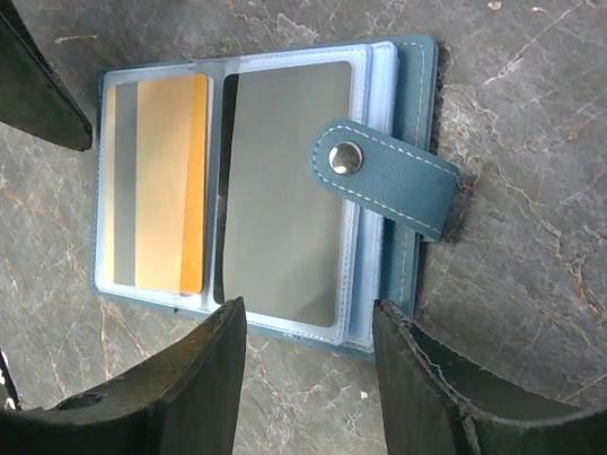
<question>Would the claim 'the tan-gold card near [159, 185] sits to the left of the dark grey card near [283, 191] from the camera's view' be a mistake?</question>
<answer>no</answer>
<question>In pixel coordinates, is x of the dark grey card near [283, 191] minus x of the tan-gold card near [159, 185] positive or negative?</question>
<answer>positive</answer>
